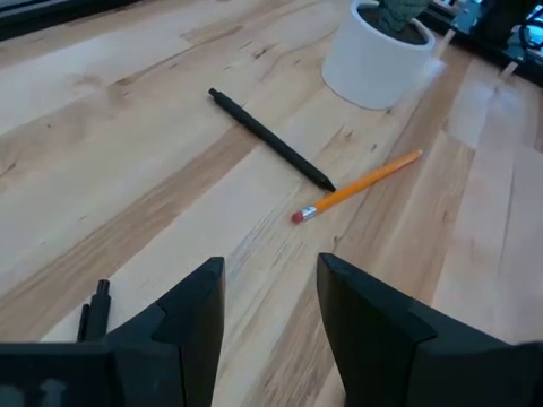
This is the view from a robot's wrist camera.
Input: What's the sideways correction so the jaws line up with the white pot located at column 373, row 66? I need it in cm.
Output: Estimate: 12.8 cm right.
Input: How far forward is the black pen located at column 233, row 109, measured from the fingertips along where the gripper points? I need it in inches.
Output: About 9.6 in along the axis.
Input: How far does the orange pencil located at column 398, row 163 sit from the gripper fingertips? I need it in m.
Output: Distance is 0.285 m.
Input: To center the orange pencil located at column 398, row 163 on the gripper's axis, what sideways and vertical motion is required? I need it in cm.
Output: Move the gripper 14.4 cm right and 2.4 cm down.
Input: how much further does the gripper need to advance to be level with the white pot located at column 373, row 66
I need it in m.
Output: Estimated 0.298 m.
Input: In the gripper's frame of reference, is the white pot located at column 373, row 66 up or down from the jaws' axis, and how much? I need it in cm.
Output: The TCP, moving up or down in the gripper's frame to center on the white pot located at column 373, row 66, needs to go 6.4 cm up.
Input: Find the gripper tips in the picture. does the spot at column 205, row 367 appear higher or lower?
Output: In the picture, the spot at column 205, row 367 appears lower than the gripper tips.
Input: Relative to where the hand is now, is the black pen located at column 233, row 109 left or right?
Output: Pretty sure it's left.
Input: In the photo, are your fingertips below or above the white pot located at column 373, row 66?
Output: In the photo, the fingertips are below the white pot located at column 373, row 66.
